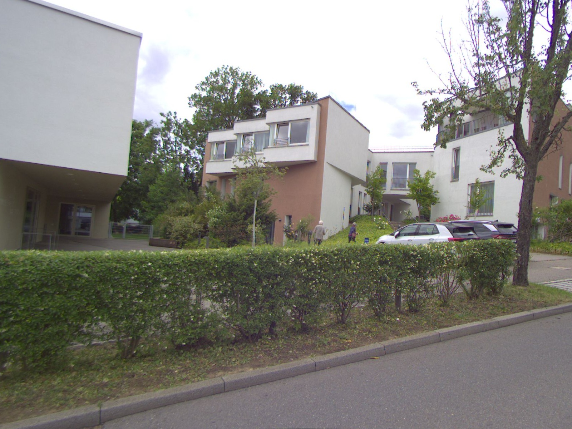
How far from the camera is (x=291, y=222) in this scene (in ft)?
78.5

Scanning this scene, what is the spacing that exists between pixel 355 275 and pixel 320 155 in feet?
58.7

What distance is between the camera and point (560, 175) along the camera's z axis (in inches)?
1063

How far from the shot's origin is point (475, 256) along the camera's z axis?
634 centimetres

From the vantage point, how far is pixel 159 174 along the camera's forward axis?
37.0 meters

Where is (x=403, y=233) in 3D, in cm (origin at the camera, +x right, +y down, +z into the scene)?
(458, 70, 1345)

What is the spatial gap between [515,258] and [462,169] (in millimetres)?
21092

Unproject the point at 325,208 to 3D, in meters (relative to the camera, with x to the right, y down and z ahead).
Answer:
(2.60, -0.37, 22.95)

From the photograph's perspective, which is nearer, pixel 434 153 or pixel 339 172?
pixel 339 172

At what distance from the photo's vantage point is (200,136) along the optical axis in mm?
43916

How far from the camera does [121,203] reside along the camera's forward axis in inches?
1783

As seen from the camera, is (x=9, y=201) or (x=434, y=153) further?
(x=434, y=153)

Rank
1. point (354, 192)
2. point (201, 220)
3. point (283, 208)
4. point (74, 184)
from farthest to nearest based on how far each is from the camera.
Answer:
point (354, 192), point (283, 208), point (201, 220), point (74, 184)

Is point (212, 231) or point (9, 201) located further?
point (212, 231)

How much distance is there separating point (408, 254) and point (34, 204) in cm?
1888

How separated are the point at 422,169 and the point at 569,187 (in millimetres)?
12203

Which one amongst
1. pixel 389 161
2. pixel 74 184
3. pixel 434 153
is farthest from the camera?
pixel 389 161

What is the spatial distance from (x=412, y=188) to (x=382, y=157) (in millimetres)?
6508

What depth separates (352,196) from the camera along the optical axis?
3162 centimetres

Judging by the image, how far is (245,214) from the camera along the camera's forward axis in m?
20.0

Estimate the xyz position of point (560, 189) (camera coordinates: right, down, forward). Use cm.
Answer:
(2196, -195, 2694)

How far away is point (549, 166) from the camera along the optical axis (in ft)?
82.8

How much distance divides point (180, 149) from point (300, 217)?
3114 centimetres
